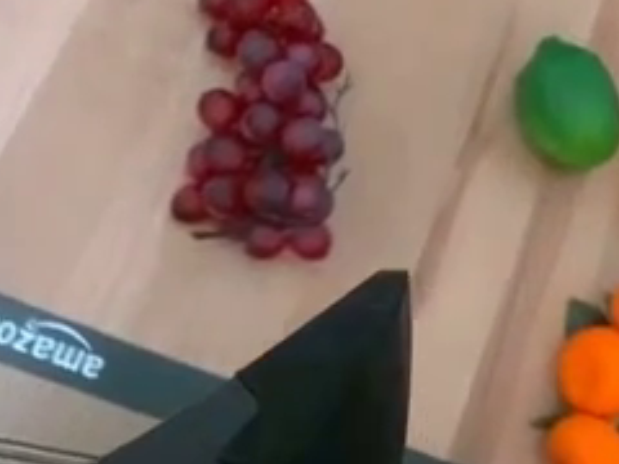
For this image, is pixel (107, 94) less than 28 cm away from the camera?

No

What is the depth value of pixel (424, 320)? A rough figure will do.

Approx. 40 cm

How far back from the lens is pixel (99, 429)? A rough figure will do.

Approx. 37 cm

Range to pixel (499, 168)? A rough figure will do.

Approx. 42 cm

